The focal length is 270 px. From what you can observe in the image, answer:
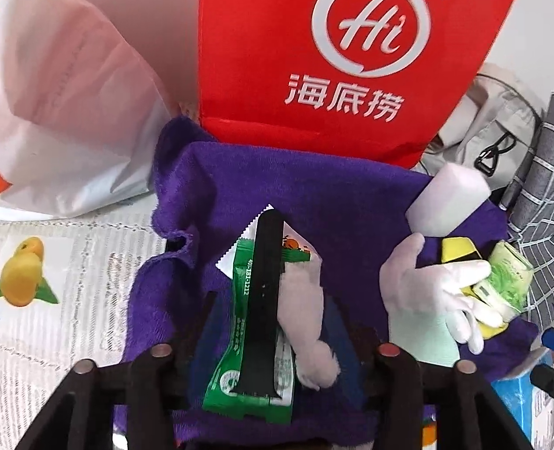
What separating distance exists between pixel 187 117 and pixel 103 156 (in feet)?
0.252

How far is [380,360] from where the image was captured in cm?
7.2

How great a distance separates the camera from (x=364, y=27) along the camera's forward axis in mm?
137

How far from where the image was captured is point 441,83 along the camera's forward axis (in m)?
0.171

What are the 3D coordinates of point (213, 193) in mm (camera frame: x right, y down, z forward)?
(-52, -26, 219)

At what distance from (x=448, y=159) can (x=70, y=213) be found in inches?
15.41

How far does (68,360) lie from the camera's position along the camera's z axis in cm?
13.6

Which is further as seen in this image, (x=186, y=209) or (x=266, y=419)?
(x=186, y=209)

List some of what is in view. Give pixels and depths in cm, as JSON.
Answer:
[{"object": "black strap", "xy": [263, 298], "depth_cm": 16.7}, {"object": "red paper bag", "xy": [344, 34], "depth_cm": 14.2}, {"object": "green tissue pack", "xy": [503, 276], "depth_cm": 17.7}, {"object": "white glove", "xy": [419, 289], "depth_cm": 18.6}, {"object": "crumpled tissue", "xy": [307, 316], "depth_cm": 16.5}, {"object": "green packet", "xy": [230, 369], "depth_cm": 14.9}]

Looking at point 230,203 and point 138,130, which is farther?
point 230,203

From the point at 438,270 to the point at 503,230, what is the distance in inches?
5.67

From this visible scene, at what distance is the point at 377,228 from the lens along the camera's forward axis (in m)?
0.240

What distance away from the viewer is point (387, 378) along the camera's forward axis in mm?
68

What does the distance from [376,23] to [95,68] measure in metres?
0.177

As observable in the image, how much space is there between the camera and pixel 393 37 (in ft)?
0.461

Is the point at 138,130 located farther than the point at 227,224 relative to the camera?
No

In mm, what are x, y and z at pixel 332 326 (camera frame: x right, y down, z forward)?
(22, 41, 103)

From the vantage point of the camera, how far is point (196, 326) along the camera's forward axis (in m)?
0.089
